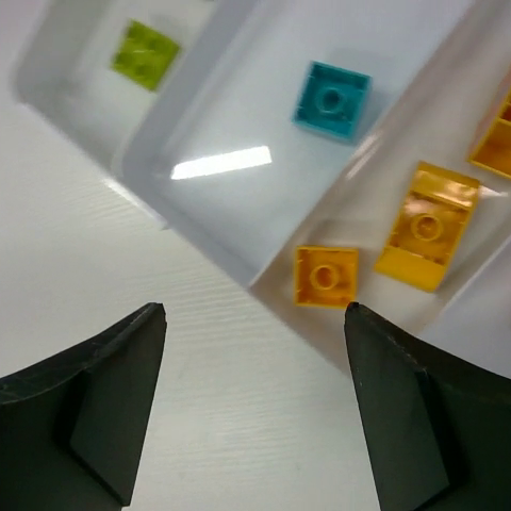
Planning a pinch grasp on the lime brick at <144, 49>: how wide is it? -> 0.033m.
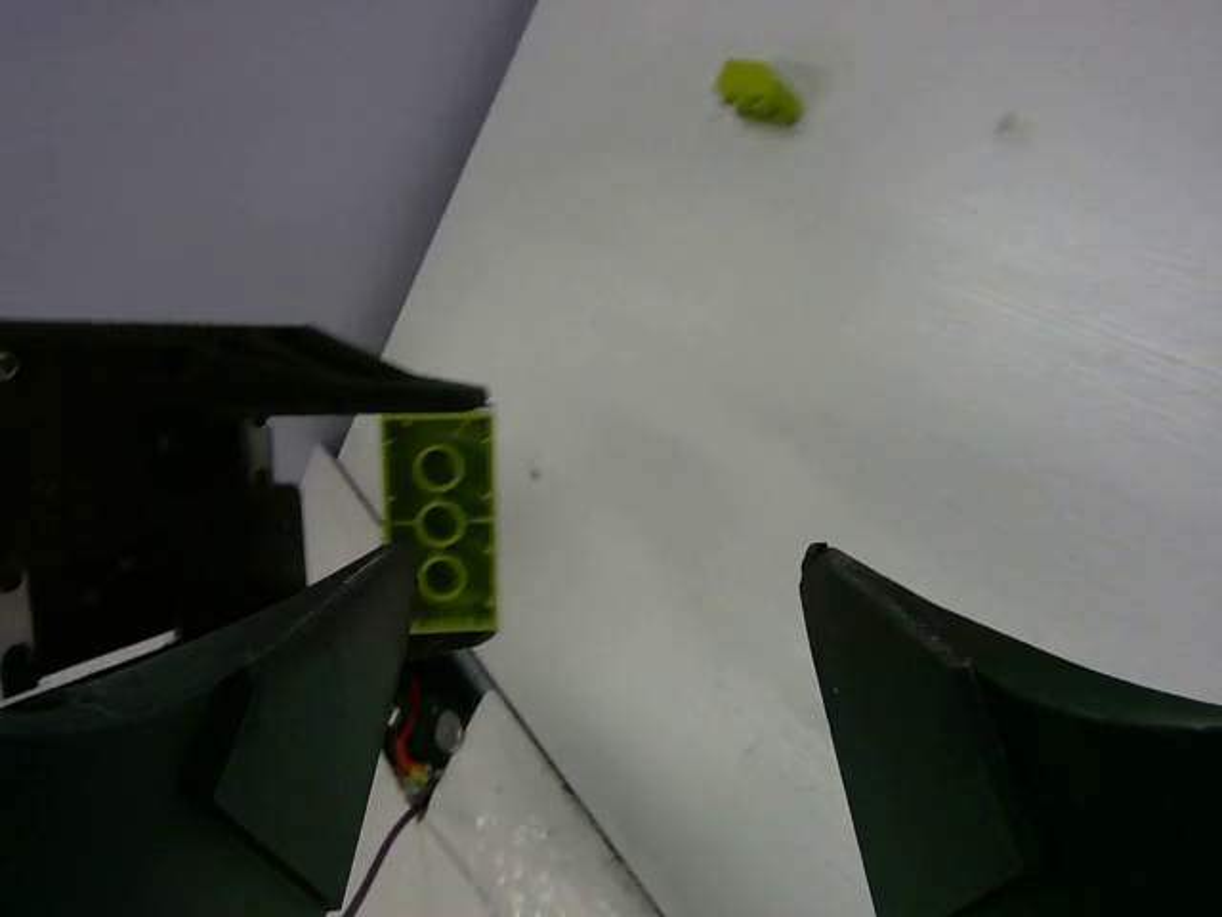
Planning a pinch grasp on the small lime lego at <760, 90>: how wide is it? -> 0.035m.
